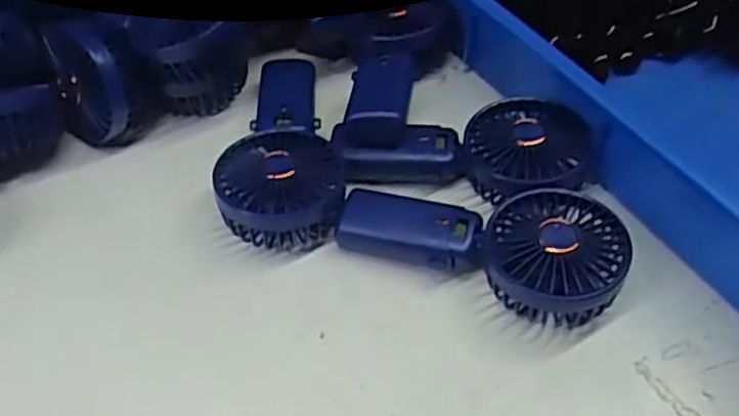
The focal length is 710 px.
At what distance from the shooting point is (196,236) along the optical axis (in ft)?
1.611

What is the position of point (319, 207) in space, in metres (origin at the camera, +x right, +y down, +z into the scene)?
(-0.032, 0.000, 0.462)

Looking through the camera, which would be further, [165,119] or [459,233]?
[165,119]

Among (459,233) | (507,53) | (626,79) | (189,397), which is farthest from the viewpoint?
(626,79)

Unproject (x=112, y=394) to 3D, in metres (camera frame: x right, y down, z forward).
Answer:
(-0.152, 0.110, 0.420)

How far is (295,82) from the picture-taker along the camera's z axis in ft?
1.869

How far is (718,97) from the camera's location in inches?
23.44

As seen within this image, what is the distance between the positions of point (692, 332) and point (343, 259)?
22.6 cm

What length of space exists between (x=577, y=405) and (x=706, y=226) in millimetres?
138

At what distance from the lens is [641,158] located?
1.526 feet

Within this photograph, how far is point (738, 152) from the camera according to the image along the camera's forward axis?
0.557 m

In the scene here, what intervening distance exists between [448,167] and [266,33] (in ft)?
0.687

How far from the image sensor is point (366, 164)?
20.35 inches

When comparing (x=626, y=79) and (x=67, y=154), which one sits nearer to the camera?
(x=67, y=154)

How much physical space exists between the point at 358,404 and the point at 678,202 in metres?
0.238

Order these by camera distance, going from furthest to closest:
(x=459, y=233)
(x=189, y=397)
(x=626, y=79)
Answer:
(x=626, y=79) → (x=459, y=233) → (x=189, y=397)

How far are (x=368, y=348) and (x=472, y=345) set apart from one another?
63mm

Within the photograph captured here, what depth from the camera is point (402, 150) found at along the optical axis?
50.6cm

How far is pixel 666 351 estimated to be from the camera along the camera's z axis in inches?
17.28

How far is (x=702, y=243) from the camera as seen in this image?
1.490 feet

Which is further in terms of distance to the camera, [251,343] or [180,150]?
[180,150]

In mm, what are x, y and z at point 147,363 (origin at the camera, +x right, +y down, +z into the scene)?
(-135, 94, 434)

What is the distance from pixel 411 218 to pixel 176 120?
22.3cm
